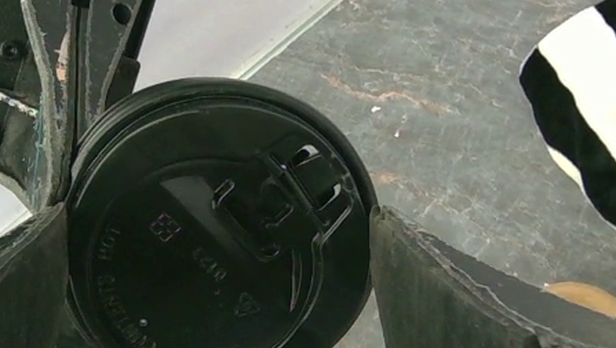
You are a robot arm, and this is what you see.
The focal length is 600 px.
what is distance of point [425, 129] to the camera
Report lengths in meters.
I'd estimate 0.690 m.
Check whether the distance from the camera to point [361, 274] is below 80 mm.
no
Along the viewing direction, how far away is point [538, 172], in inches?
About 24.4 in.
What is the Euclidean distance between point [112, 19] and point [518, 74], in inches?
Around 22.3 in.
